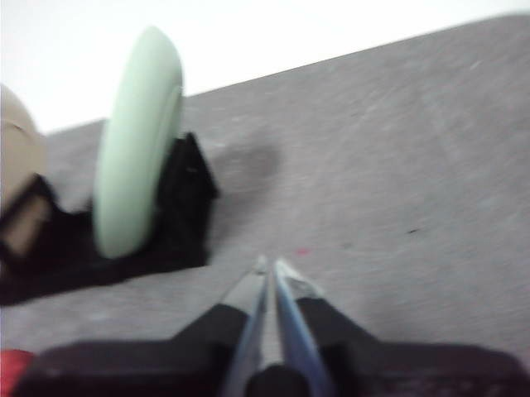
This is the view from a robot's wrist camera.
- fingertips → the apple near (10, 364): 175 millimetres
- Euclidean distance to the green plate near (137, 141) from fingertips: 154 millimetres
